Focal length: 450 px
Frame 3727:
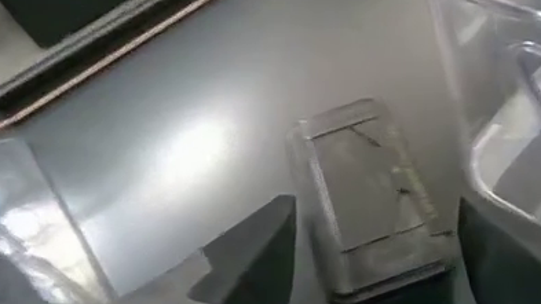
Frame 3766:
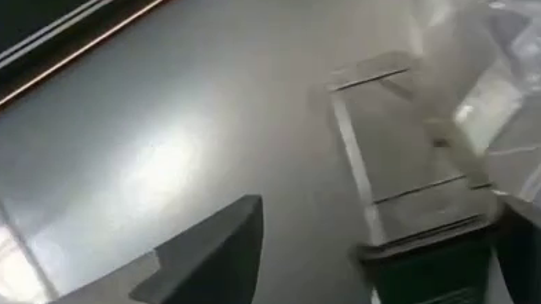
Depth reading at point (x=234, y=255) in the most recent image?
around 88 millimetres
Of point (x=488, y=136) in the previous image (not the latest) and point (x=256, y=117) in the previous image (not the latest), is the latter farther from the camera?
yes
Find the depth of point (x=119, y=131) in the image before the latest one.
around 304 millimetres
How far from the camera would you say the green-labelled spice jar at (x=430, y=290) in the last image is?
around 94 millimetres
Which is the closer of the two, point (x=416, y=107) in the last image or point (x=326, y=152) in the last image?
point (x=416, y=107) in the last image
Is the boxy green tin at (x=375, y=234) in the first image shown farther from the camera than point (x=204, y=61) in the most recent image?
no
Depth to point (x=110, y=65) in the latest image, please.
around 332 millimetres
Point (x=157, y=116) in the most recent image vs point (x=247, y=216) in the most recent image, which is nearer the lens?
point (x=247, y=216) in the most recent image
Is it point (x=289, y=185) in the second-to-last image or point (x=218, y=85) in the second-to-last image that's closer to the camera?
point (x=289, y=185) in the second-to-last image
